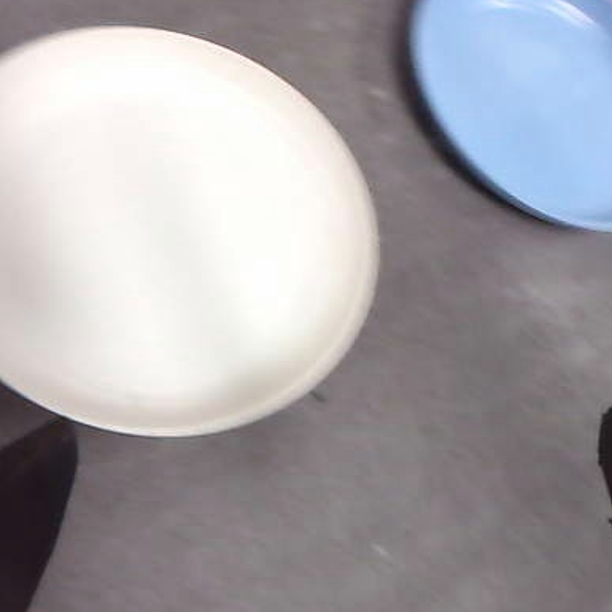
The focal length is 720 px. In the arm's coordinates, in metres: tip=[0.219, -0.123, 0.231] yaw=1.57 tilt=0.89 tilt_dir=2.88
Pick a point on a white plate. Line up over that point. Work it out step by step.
White plate: pixel (142, 232)
Spot straight below the gripper: (194, 563)
Gap right in the picture ≈ -0.039 m
Gap up in the picture ≈ 0.142 m
Picture right, in the arm's axes = (cos(yaw), sin(yaw)) = (cos(1.57), sin(1.57)) = (0.001, 1.000)
Picture up, in the arm's axes = (-sin(yaw), cos(yaw)) = (-1.000, 0.001)
Move = gap right · picture right + gap up · picture up = -0.039 · (0.001, 1.000) + 0.142 · (-1.000, 0.001) = (-0.142, -0.039) m
New position = tip + move = (0.219, -0.123) + (-0.142, -0.039) = (0.077, -0.162) m
Length of the move = √((-0.142)² + (-0.039)²) = 0.147 m
Lined up before the move (within 0.02 m)? 0.147 ≥ 0.02, so no
